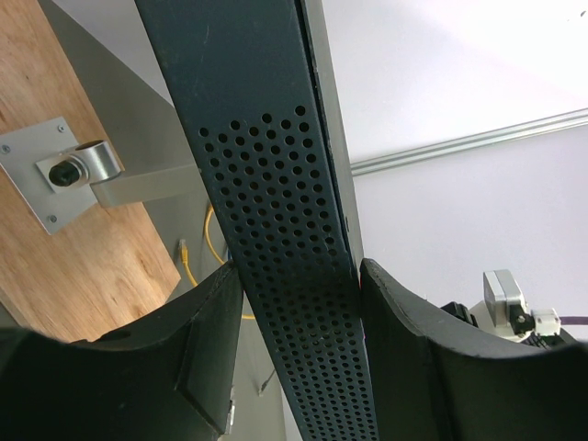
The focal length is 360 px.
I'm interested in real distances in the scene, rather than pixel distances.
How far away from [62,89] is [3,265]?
0.21 metres

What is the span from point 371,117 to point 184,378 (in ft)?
2.64

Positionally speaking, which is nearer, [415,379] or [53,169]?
[415,379]

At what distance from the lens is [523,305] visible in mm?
320

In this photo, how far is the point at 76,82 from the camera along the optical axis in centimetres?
42.8

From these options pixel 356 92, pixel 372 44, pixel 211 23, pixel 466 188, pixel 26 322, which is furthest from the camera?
pixel 466 188

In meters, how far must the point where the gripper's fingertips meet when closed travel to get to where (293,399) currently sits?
0.07

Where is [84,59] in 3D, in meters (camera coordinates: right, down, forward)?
(-0.279, -0.212, 0.464)

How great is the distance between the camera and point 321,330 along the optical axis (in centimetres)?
14.5

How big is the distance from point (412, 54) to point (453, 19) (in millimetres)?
83

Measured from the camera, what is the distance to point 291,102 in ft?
0.34

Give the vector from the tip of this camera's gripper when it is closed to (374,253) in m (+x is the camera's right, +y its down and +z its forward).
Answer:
(0.203, 0.067, 0.816)

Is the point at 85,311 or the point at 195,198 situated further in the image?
the point at 195,198

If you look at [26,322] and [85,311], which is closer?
[26,322]

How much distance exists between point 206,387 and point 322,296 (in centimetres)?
6.1

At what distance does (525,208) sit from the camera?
35.26 inches

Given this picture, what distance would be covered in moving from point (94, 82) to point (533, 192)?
0.97 meters

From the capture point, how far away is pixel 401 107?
78.3 centimetres

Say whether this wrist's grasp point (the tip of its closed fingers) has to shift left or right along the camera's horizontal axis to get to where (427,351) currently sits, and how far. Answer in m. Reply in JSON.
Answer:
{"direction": "right", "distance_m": 0.022}

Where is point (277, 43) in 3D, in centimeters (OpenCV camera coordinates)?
(-0.6, -4.7, 9.5)

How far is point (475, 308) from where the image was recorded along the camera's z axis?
0.37m

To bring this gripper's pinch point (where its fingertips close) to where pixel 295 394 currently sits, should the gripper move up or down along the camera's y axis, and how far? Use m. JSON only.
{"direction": "down", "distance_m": 0.062}

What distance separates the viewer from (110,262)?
1.393 feet

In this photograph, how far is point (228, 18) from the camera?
93 millimetres

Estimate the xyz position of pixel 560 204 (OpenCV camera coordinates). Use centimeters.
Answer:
(64.9, -4.2, 87.8)

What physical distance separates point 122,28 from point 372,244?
73.3 cm

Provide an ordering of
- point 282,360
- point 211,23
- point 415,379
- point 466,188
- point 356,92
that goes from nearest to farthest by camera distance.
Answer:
point 415,379
point 211,23
point 282,360
point 356,92
point 466,188
